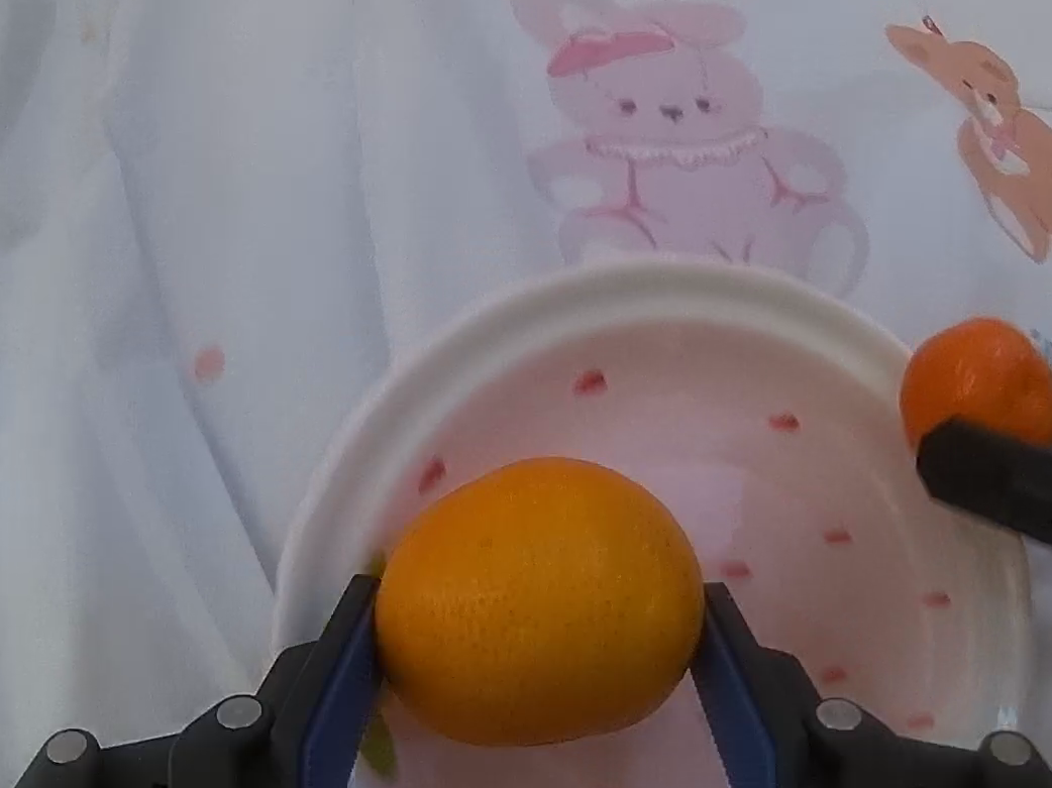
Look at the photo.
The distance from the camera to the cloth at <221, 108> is 6.6 inches.
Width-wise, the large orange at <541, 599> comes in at 2.2 inches.
